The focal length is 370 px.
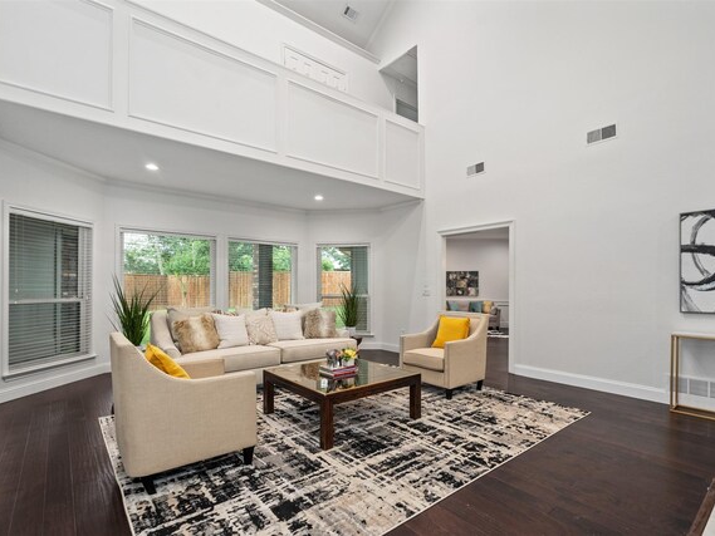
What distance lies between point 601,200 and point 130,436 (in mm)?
5164

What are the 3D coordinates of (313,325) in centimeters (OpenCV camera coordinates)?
(-64, 85, 547)

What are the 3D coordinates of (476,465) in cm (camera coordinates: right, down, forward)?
(84, 139, 263)

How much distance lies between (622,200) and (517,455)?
10.6 ft

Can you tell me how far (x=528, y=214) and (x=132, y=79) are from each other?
4.93 meters

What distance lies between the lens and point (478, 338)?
434cm

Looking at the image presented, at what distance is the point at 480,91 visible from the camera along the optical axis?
5.85 metres

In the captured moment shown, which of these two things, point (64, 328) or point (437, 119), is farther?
point (437, 119)

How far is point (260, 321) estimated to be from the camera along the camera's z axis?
4970 millimetres

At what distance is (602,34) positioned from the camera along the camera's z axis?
178 inches

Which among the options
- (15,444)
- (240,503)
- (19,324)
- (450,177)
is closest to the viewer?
(240,503)

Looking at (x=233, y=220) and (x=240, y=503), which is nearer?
(x=240, y=503)

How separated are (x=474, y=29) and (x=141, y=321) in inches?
251

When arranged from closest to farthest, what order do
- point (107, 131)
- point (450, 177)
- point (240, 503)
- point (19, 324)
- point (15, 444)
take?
point (240, 503)
point (15, 444)
point (107, 131)
point (19, 324)
point (450, 177)

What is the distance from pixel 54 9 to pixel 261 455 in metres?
4.12

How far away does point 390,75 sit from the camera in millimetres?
8192

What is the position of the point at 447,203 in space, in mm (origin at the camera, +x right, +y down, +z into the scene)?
(1510, -1069, 6254)

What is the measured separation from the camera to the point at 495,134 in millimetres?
5624

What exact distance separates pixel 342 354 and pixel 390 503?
1.50 m

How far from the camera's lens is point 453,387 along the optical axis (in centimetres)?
405

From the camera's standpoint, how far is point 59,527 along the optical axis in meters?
1.96

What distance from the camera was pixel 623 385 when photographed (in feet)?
14.0
